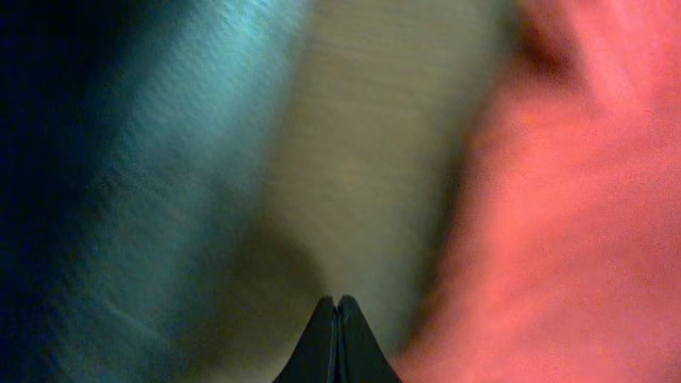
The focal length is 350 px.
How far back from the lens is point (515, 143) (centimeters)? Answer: I'd say 12.3 cm.
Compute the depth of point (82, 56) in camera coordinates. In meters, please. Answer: About 0.110 m.
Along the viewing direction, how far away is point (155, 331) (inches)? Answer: 4.1 in or so.
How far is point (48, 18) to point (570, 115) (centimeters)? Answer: About 18.2 cm apart.
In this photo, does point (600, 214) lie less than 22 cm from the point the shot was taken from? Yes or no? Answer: yes
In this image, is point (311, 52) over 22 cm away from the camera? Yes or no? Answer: no
